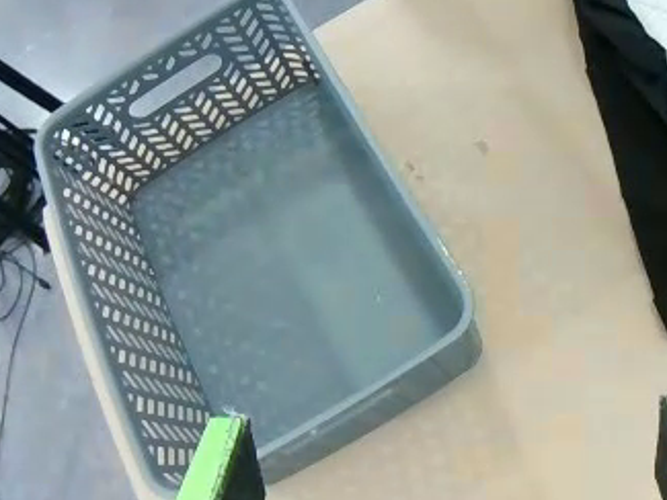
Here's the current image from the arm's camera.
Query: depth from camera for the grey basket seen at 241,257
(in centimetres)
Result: approx. 59.2 centimetres
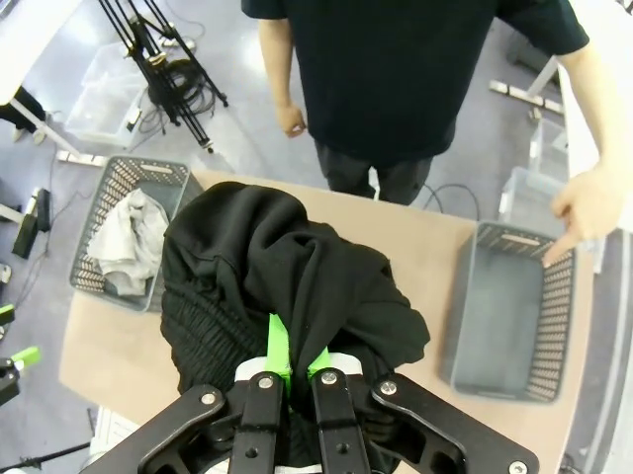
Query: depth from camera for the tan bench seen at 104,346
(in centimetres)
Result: approx. 70.5 centimetres
